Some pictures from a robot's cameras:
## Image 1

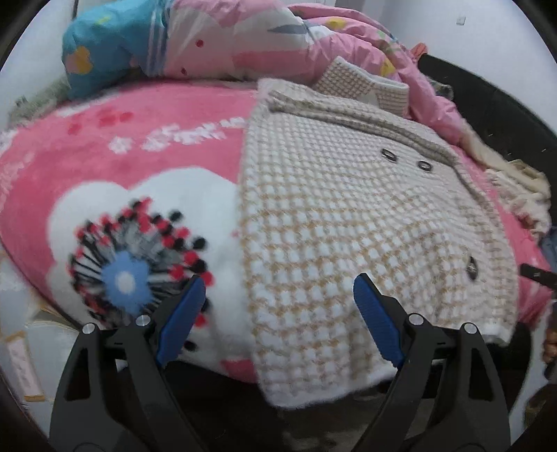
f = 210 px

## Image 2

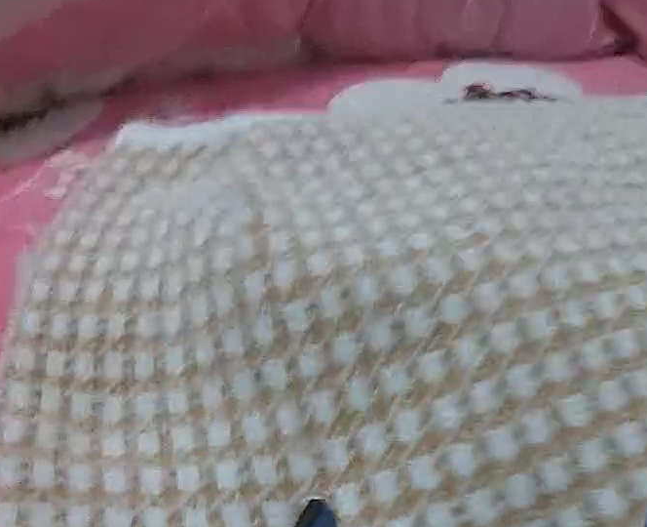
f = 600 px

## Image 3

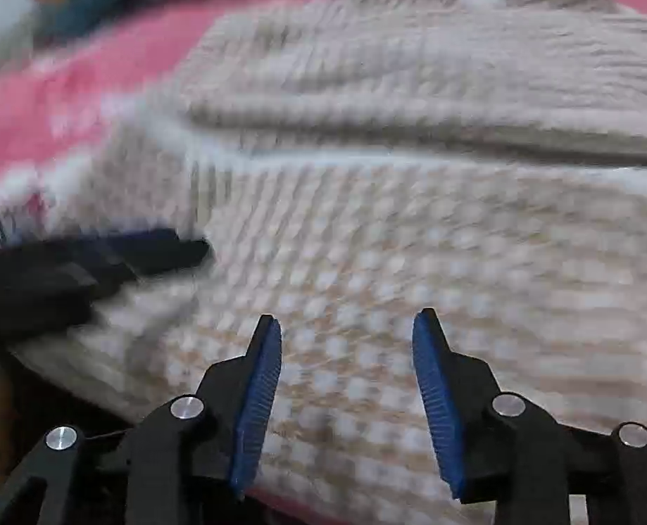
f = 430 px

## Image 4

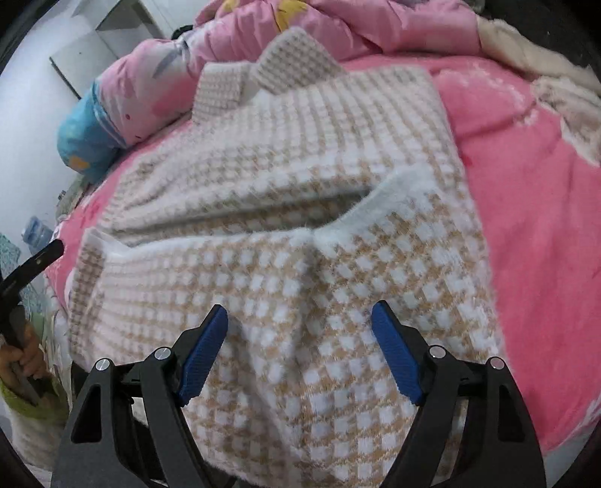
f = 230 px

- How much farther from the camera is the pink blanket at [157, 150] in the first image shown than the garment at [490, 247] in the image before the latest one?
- 1.7 inches.
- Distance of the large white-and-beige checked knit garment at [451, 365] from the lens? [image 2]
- ~6.7 inches.
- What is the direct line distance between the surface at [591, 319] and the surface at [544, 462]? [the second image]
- ~2.0 inches.
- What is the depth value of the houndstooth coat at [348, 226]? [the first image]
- ~6.4 inches.
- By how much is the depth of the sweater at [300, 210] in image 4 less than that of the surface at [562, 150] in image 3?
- 1.6 inches.
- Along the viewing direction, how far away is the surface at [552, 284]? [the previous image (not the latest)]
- ~5.6 inches.
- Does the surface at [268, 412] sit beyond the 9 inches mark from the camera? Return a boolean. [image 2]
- False
